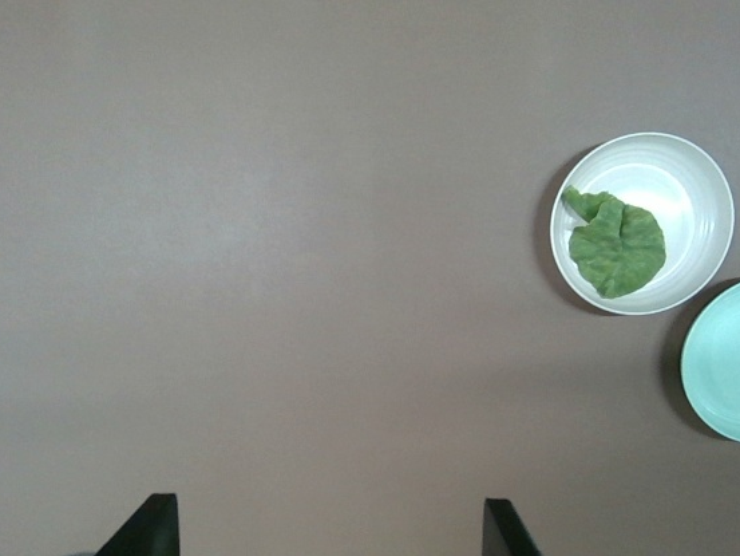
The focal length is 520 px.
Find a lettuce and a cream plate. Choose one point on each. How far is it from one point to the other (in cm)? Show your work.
Lettuce: at (618, 244), depth ≈ 57.7 cm
Cream plate: at (695, 188), depth ≈ 57.0 cm
Gap in the image plane ≈ 10.3 cm
Depth gap = 57.7 − 57.0 = 0.7 cm
Distance = √(gap in the image plane² + depth gap²) = √(10.3² + 0.7²) = 10.3 cm
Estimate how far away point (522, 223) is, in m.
0.597
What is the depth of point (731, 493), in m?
0.632
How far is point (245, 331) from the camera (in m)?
0.632
